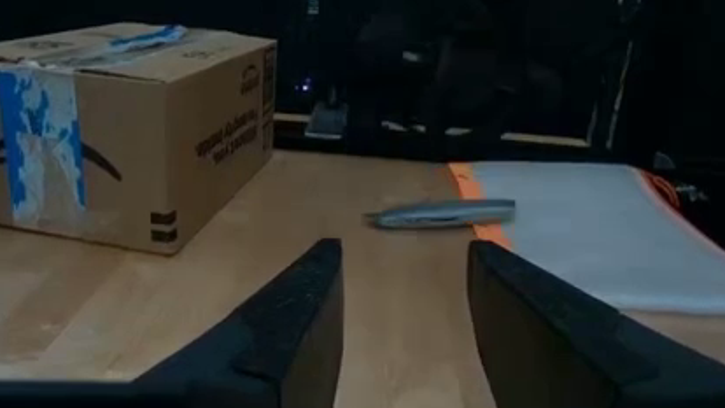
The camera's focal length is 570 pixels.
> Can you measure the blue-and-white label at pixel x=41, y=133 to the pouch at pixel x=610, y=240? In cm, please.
About 52.2 cm, straight-line.
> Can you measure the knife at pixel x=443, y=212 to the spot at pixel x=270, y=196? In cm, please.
About 18.5 cm, straight-line.
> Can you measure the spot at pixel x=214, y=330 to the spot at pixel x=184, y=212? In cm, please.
About 43.2 cm, straight-line.
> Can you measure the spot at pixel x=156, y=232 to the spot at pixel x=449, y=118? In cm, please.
About 28.4 cm, straight-line.
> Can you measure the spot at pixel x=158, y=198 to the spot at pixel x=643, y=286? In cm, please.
About 40.7 cm, straight-line.
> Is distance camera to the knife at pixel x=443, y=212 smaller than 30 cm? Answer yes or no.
No
